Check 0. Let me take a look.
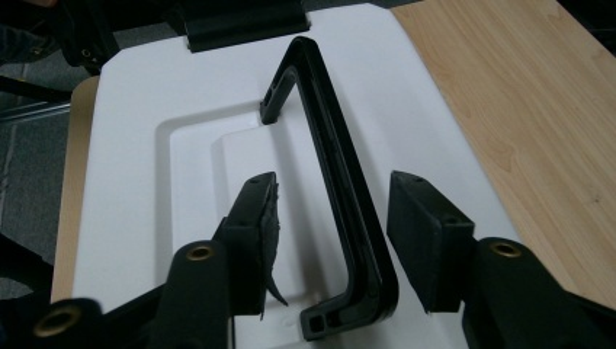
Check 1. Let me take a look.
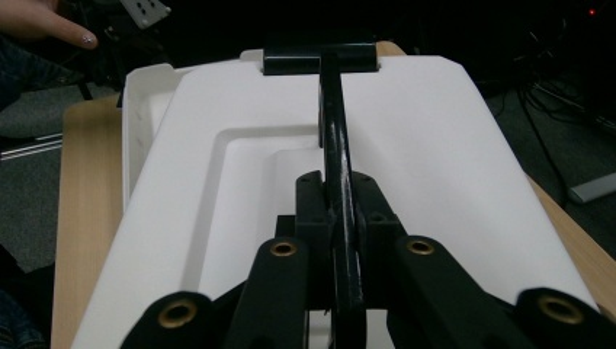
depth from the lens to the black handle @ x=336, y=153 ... 9 cm
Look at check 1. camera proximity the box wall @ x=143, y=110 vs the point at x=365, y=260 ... The point at x=365, y=260
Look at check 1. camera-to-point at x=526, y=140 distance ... 130 cm
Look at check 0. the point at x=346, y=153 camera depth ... 12 cm
